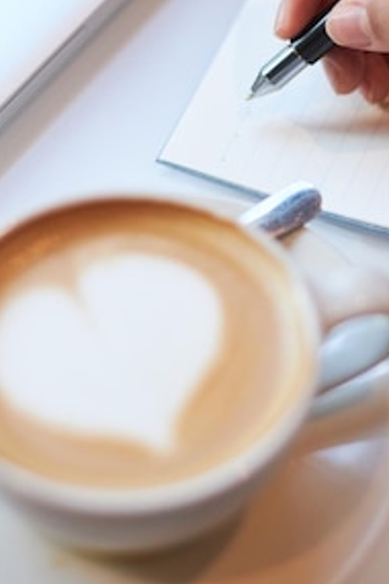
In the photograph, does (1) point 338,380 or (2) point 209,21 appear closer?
(1) point 338,380

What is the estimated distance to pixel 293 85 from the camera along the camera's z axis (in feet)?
2.06

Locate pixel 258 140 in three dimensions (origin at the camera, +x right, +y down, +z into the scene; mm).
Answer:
(27, -63, 604)

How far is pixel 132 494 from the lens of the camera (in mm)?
418

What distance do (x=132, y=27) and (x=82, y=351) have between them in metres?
0.25

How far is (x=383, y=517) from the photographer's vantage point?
48cm

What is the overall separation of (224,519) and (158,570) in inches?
1.0

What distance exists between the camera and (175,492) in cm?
42

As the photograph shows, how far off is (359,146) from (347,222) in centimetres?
4

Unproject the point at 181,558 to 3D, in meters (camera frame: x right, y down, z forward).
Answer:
(0.00, 0.09, 0.48)

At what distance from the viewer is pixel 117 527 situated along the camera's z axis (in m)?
0.42

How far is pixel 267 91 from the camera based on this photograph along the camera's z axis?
0.62 m

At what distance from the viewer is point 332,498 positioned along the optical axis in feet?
1.60

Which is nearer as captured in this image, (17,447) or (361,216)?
(17,447)

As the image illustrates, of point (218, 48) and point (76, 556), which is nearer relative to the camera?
point (76, 556)

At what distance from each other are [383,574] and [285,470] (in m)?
0.05

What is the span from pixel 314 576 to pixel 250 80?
237mm

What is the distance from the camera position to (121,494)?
0.42 metres

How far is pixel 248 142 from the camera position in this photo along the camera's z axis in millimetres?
603

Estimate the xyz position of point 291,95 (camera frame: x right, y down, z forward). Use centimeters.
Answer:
(4, -9, 62)

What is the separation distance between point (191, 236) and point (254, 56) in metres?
0.18
